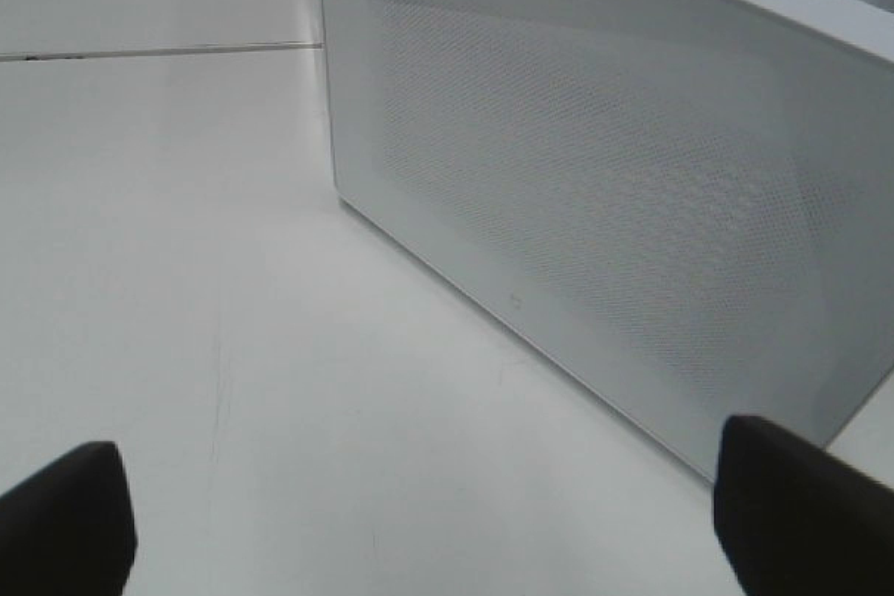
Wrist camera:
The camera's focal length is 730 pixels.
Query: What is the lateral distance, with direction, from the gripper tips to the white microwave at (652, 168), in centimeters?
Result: 10.1 to the right
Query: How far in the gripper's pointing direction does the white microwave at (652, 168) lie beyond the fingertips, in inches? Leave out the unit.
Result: 8.5
